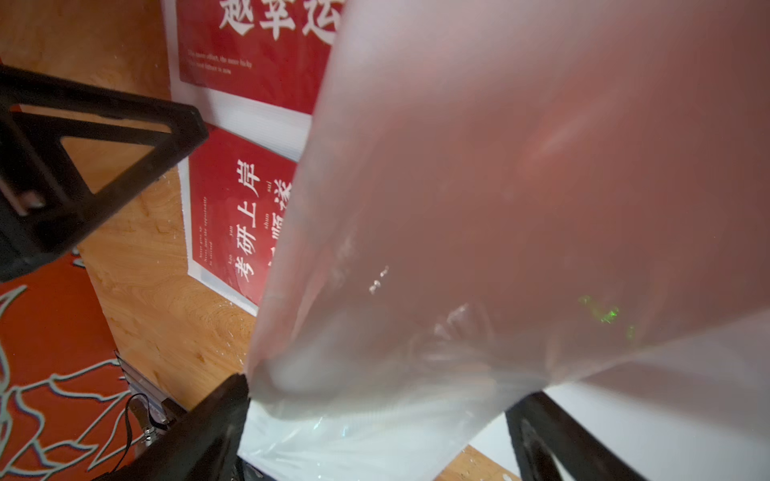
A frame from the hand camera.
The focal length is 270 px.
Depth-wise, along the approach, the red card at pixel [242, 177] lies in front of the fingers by 101 millimetres.
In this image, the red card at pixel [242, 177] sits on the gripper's left.
